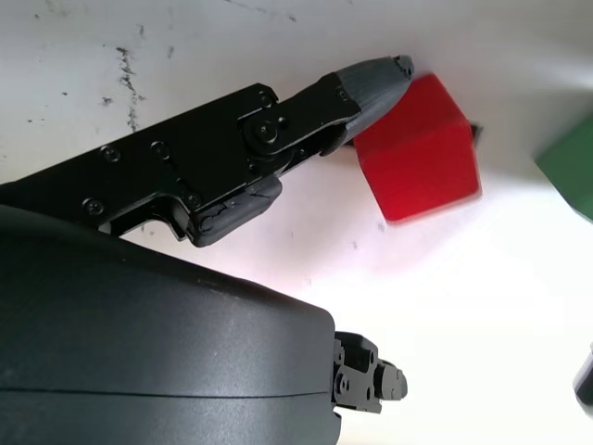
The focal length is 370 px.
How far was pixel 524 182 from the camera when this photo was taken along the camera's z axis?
0.231 meters

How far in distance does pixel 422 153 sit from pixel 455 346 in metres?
0.305

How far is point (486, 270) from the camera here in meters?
0.299

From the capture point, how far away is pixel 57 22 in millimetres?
164

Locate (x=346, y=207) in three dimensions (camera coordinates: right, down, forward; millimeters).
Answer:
(29, -11, 248)

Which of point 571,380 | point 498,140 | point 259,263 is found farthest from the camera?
point 571,380

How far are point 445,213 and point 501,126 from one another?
72 millimetres

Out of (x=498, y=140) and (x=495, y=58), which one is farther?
(x=498, y=140)

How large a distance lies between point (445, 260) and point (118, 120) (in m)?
0.249

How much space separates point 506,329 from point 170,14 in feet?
1.284

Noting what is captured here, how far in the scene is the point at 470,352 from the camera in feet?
1.307

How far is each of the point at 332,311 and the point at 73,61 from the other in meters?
0.262

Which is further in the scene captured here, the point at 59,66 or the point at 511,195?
the point at 511,195

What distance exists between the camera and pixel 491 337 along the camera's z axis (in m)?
0.378

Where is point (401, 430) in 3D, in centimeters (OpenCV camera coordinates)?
(15.1, 32.2, 56.2)

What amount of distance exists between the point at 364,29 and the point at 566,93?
11.3cm

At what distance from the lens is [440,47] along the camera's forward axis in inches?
6.81

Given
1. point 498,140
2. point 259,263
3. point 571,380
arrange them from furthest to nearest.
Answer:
point 571,380, point 259,263, point 498,140

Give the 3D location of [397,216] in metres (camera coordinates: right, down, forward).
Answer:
(0.045, -0.003, 0.178)

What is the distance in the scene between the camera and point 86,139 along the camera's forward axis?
205 millimetres

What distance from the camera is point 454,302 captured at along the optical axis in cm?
33.3

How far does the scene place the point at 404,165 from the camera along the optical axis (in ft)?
0.523

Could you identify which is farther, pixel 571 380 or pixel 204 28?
pixel 571 380
